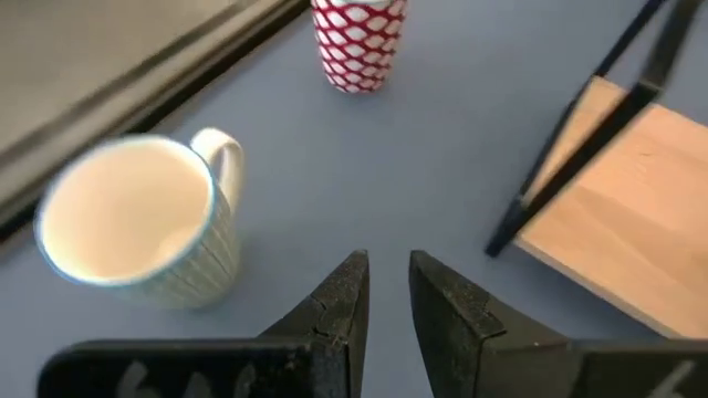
- Give me the side offset to the wooden board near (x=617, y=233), measured from the fingertips. (in m) Use signs: + is left.
= -0.175
- Can you tell me the distance from the gripper's fingers to the white patterned ceramic mug near (x=136, y=237)? (in m)
= 0.201
- Is the gripper going to be short of the wooden board even after moving 0.25 m in the direction it points? Yes or no?
= no
